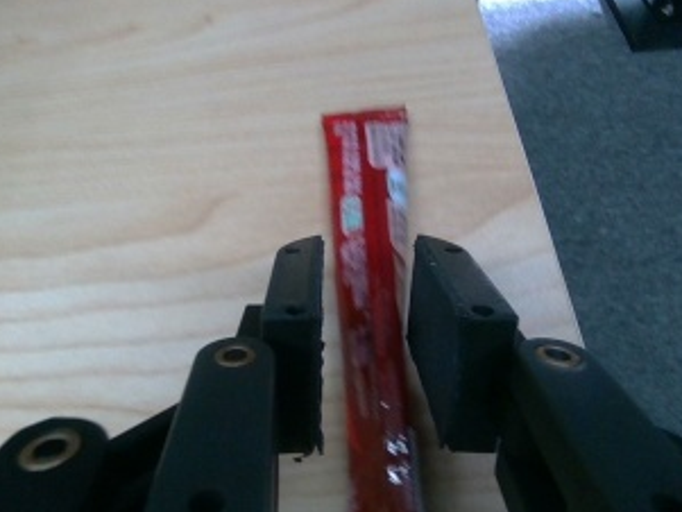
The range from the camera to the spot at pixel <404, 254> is 4.6 inches.
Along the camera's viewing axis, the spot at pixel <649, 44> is 42.5 inches out.
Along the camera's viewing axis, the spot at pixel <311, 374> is 3.0 inches out.
